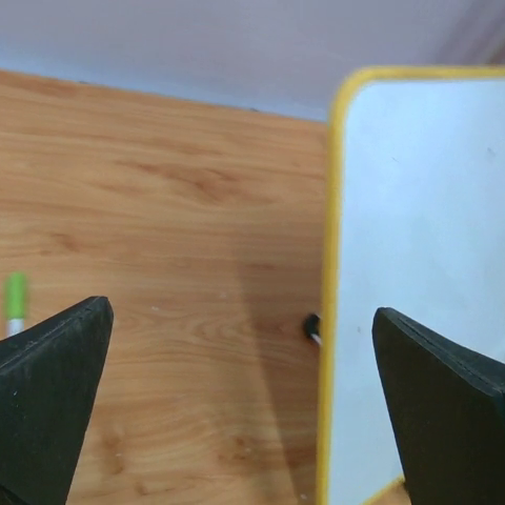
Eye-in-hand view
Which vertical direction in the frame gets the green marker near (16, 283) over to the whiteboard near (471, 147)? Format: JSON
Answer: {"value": "up"}
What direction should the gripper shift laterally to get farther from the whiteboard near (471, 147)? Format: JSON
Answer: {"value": "left"}
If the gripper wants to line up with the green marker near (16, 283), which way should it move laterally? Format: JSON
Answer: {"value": "left"}
